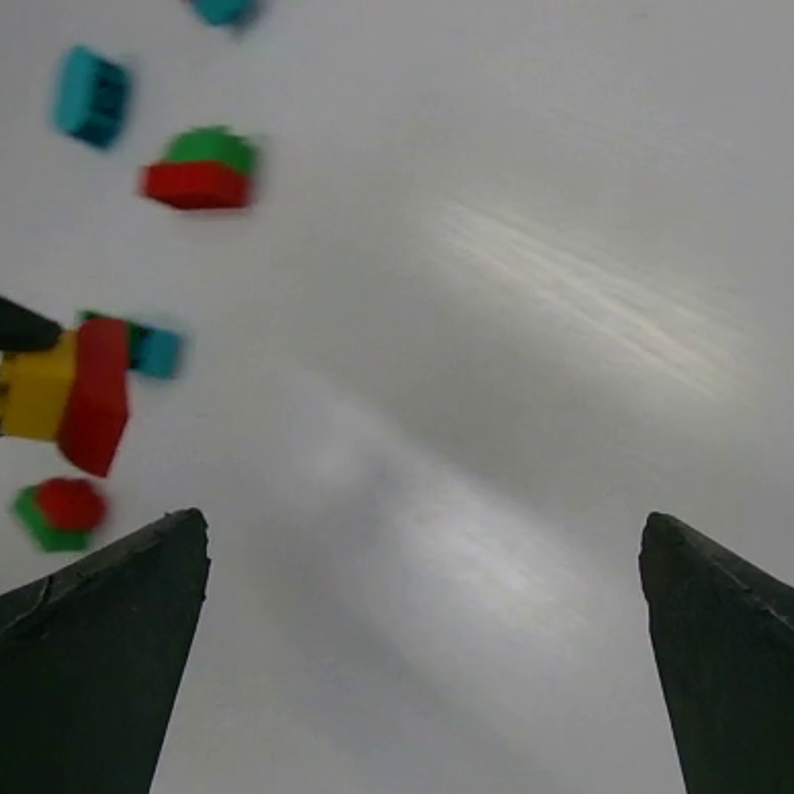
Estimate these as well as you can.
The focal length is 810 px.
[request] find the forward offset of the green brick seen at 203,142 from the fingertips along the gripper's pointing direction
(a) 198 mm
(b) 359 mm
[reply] b
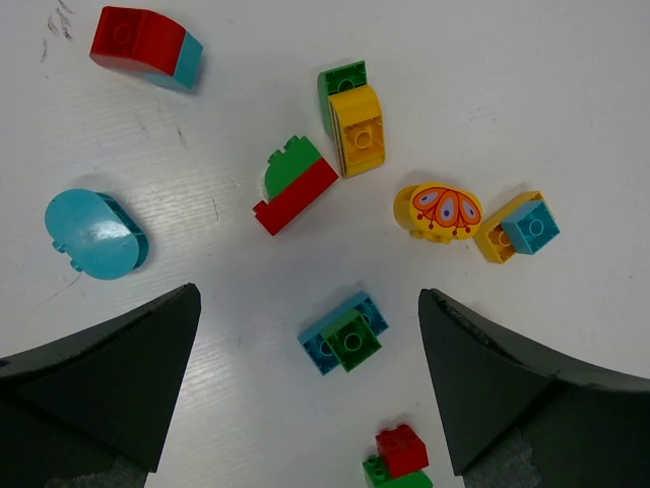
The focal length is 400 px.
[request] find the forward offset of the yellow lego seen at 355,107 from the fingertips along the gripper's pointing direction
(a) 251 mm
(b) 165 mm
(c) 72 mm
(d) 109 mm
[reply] b
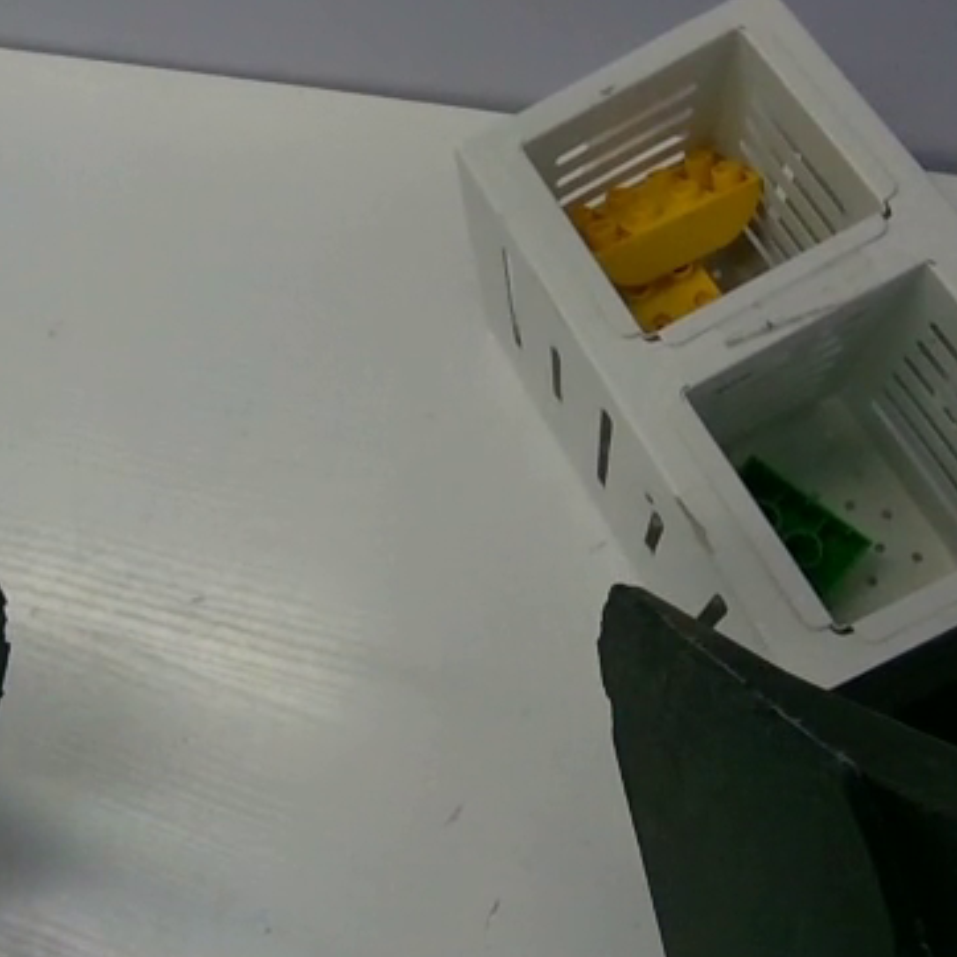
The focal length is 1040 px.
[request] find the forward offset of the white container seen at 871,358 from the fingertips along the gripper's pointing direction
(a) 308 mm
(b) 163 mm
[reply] b
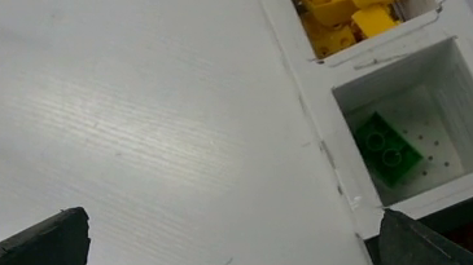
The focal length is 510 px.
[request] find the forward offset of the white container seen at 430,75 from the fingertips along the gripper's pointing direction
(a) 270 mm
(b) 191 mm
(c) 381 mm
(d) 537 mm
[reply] b
